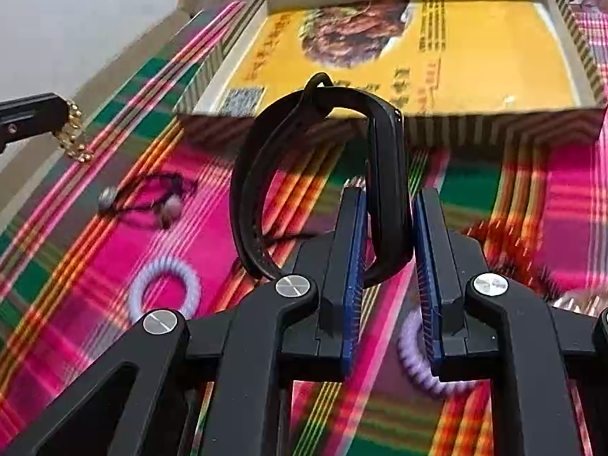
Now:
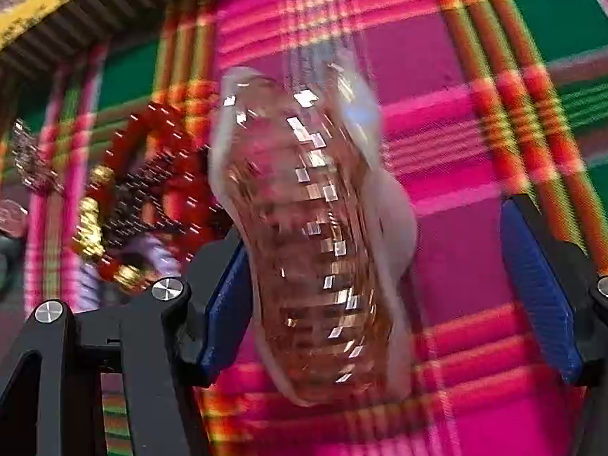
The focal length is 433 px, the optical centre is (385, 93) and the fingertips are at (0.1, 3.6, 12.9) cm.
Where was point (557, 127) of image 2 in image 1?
out of view
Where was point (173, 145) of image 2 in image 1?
[520, 256]
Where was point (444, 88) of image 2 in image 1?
out of view
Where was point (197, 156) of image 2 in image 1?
[532, 270]
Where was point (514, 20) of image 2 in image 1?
out of view
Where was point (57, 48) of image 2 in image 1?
[407, 137]
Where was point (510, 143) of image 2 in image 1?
out of view
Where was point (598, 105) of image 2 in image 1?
out of view
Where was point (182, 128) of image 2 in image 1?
[521, 246]
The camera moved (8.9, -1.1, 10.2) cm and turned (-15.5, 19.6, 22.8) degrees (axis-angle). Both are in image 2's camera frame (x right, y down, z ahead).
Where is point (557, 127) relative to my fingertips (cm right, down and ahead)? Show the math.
Same point in image 1: out of view, so can't triangulate
Estimated depth ≈ 14.2 cm
Right of the camera ≈ 6.0 cm
Down from the camera ≈ 1.2 cm
From the fingertips = (right, down, depth) - fingertips = (6.0, 1.2, 14.2) - (0.1, 3.6, 12.9) = (5.9, -2.4, 1.3) cm
Between the fingers? no
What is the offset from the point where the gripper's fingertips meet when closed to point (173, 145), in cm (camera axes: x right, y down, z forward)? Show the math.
Same point in image 1: (520, 256)
Lens distortion: too large to triangulate
Estimated depth ≈ 14.4 cm
Right of the camera ≈ -7.8 cm
Down from the camera ≈ 1.9 cm
From the fingertips = (right, down, depth) - fingertips = (-7.8, 1.9, 14.4) - (0.1, 3.6, 12.9) = (-7.9, -1.7, 1.5) cm
Between the fingers? no
